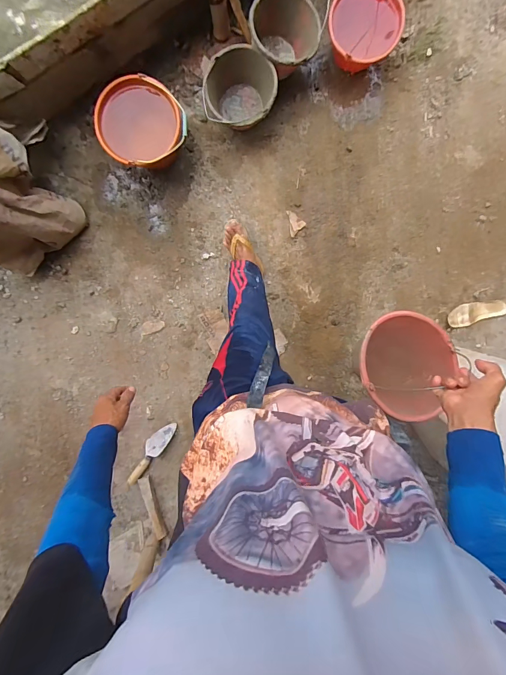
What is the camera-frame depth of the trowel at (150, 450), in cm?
139.0
